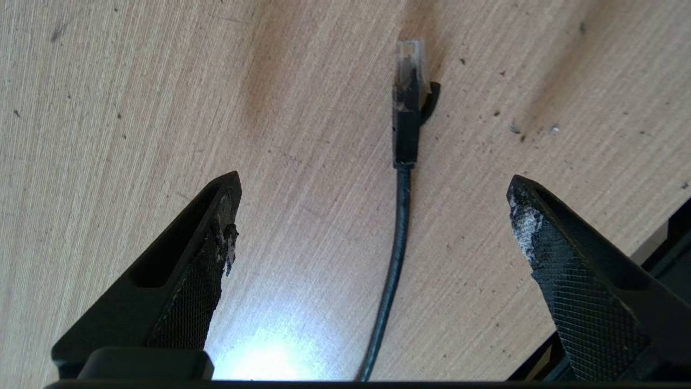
Operator: is the spot at [531, 146] closer than 0.17 m to the camera
Robot: Yep.
Operator: Is the spot at [369, 373] further away from the camera than the spot at [664, 119]?
Robot: Yep.
Operator: Can you tell if the spot at [468, 293] is more than 0.3 m away from the camera?
Robot: Nope.
